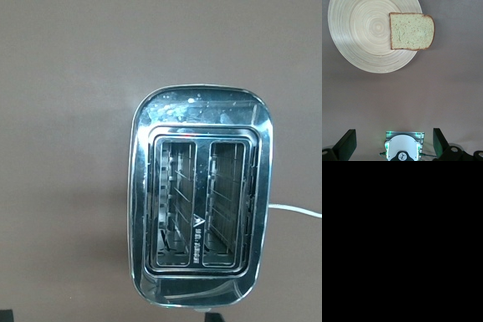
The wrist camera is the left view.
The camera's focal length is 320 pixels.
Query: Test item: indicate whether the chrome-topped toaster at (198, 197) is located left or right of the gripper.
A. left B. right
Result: B. right
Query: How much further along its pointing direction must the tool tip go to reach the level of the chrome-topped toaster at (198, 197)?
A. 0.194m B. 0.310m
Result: A. 0.194m
